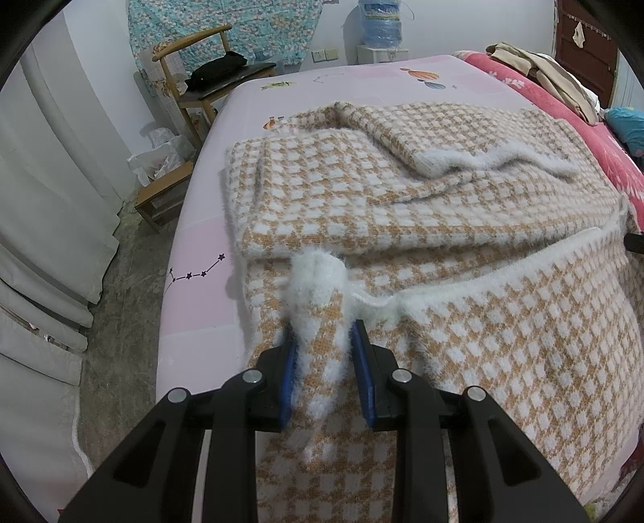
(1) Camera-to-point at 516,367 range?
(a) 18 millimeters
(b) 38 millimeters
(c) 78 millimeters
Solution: (c) 78 millimeters
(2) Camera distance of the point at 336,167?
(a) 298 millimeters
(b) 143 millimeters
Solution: (b) 143 millimeters
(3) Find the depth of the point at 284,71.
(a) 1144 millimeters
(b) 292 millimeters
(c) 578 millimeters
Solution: (a) 1144 millimeters
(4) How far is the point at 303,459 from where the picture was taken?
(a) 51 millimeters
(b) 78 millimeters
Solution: (b) 78 millimeters
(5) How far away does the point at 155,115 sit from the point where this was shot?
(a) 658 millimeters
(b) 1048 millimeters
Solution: (b) 1048 millimeters
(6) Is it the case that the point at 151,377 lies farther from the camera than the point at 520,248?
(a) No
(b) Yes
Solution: (b) Yes
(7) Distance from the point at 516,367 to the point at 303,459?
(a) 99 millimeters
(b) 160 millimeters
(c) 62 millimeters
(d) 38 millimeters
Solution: (a) 99 millimeters
